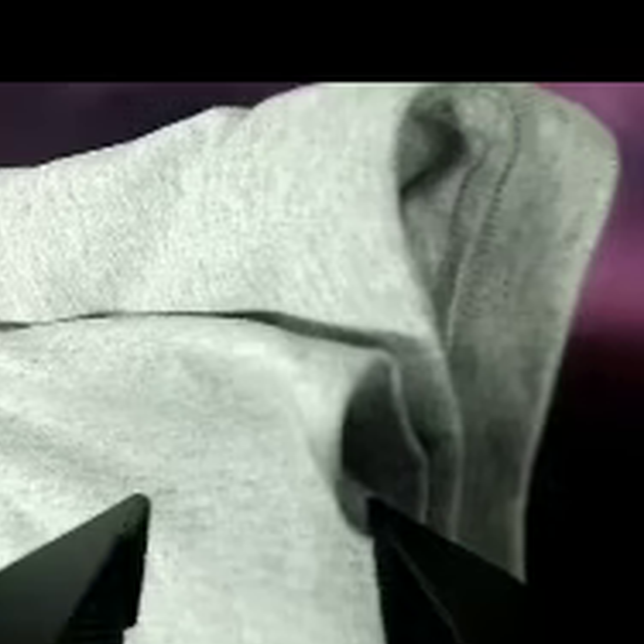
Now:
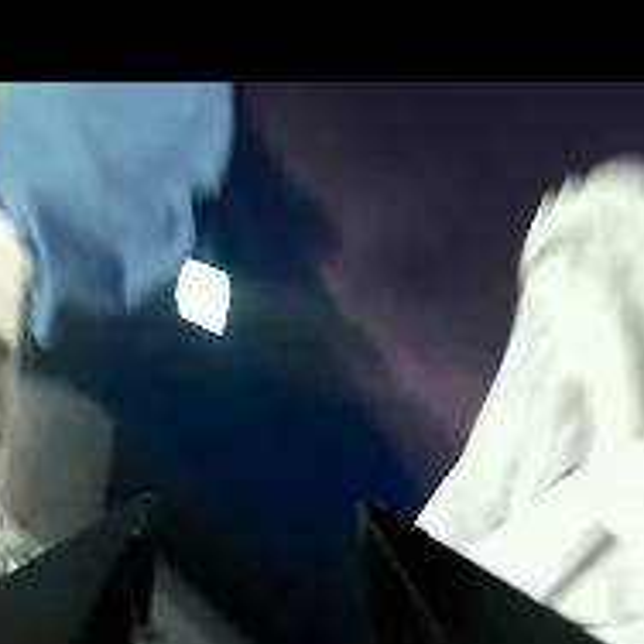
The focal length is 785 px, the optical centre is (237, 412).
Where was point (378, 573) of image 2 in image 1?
on the gripper
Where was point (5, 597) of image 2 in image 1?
on the gripper
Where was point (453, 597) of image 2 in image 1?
on the gripper
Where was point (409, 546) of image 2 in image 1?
on the gripper
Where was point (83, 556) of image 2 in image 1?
on the gripper
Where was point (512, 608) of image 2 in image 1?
on the gripper
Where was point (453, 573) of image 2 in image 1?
on the gripper
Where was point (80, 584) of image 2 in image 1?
on the gripper
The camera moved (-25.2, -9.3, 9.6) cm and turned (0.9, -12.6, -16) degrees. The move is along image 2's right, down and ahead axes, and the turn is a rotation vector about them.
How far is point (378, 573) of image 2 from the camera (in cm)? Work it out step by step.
In image 1: it moves with the camera, so can't triangulate
Depth ≈ 14.5 cm
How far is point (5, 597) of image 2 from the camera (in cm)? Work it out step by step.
In image 1: it moves with the camera, so can't triangulate
Depth ≈ 11.5 cm
